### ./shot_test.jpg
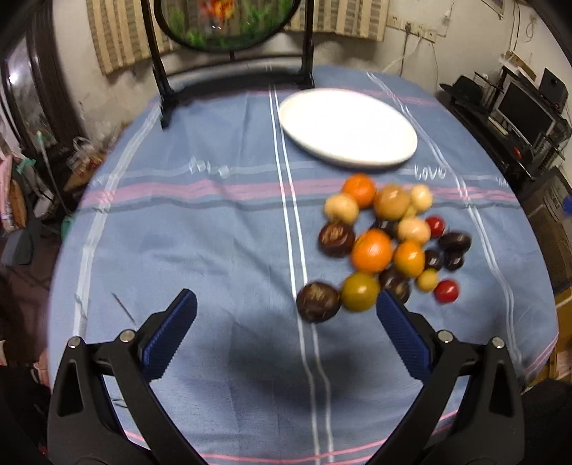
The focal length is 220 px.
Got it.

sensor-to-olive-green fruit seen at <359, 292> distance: 190 mm.
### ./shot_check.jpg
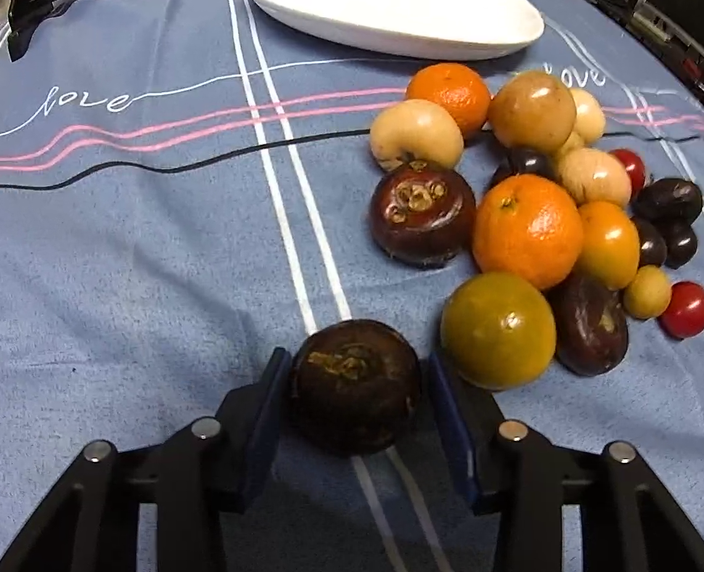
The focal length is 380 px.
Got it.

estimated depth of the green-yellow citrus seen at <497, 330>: 109 mm.
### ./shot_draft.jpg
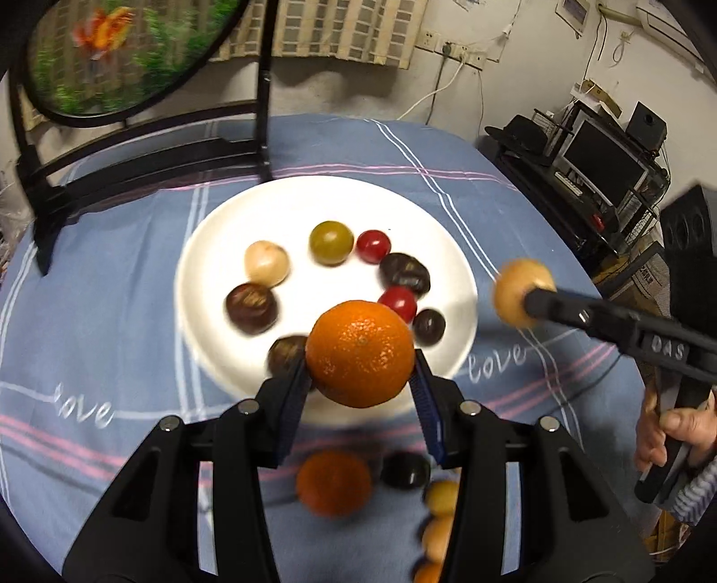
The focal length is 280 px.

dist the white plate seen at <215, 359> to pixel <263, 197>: 176 mm.
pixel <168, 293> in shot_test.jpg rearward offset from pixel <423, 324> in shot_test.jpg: 140 mm.
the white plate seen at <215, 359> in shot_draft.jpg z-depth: 159 mm.
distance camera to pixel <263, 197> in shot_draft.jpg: 265 mm.
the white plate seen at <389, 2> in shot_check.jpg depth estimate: 263 mm.
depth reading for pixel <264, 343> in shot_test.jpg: 188 mm.
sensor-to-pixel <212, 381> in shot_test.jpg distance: 161 mm.
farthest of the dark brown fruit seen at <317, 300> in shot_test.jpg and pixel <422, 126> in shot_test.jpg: Pixel <422, 126> in shot_test.jpg.
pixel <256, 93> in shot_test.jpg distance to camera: 460 mm.
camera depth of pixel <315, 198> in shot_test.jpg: 287 mm.
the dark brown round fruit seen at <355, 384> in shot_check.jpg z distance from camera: 106 mm.
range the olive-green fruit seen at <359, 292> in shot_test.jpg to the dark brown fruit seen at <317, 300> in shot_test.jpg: 41 mm.
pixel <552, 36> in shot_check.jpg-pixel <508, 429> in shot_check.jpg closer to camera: Pixel <508, 429> in shot_check.jpg.
